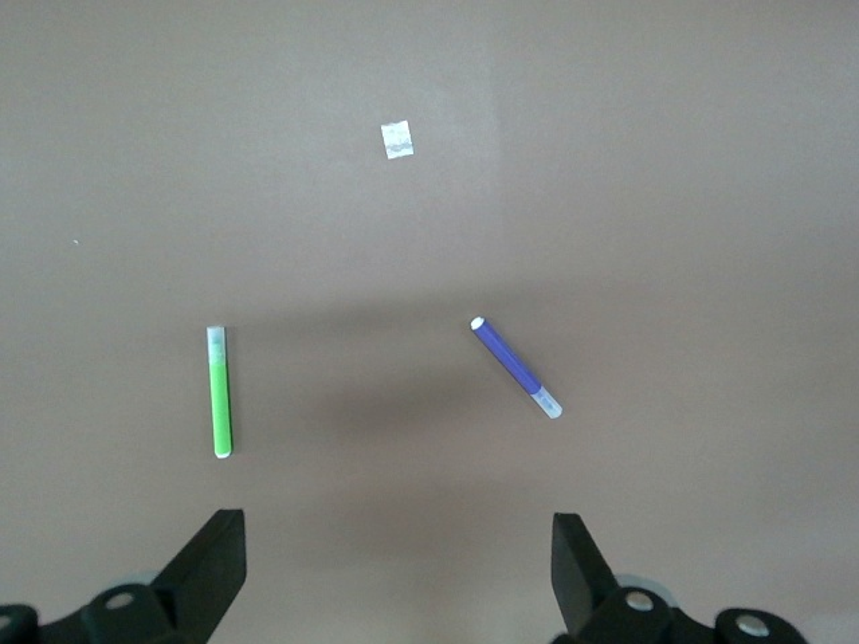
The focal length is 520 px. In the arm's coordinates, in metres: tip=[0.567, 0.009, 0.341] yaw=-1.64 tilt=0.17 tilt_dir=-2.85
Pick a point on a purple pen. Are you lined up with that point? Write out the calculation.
Purple pen: at (481, 328)
Going straight down, the gripper lands at: (400, 303)
Gap right in the image ~ 0.077 m
Gap up in the image ~ -0.025 m
Image right, in the arm's axes = (cos(yaw), sin(yaw)) = (cos(-1.64), sin(-1.64)) = (-0.069, -0.998)
Image up, in the arm's axes = (-sin(yaw), cos(yaw)) = (0.998, -0.069)
Move = gap right * image right + gap up * image up = 0.077 * (-0.069, -0.998) + (-0.025) * (0.998, -0.069) = (-0.030, -0.075) m
Goal = tip + move = (0.567, 0.009) + (-0.030, -0.075) = (0.537, -0.066) m
Length of the move = sqrt((-0.030)**2 + (-0.075)**2) = 0.081 m
Lined up (within 0.02 m)? 0.081 >= 0.02, so no
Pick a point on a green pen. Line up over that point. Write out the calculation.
Green pen: at (222, 432)
Going straight down, the gripper lands at: (400, 303)
Gap right in the image ~ -0.181 m
Gap up in the image ~ -0.122 m
Image right, in the arm's axes = (cos(yaw), sin(yaw)) = (cos(-1.64), sin(-1.64)) = (-0.069, -0.998)
Image up, in the arm's axes = (-sin(yaw), cos(yaw)) = (0.998, -0.069)
Move = gap right * image right + gap up * image up = -0.181 * (-0.069, -0.998) + (-0.122) * (0.998, -0.069) = (-0.109, 0.189) m
Goal = tip + move = (0.567, 0.009) + (-0.109, 0.189) = (0.458, 0.198) m
Length of the move = sqrt((-0.109)**2 + 0.189**2) = 0.218 m
Lined up before the move (within 0.02 m)? 0.218 >= 0.02, so no
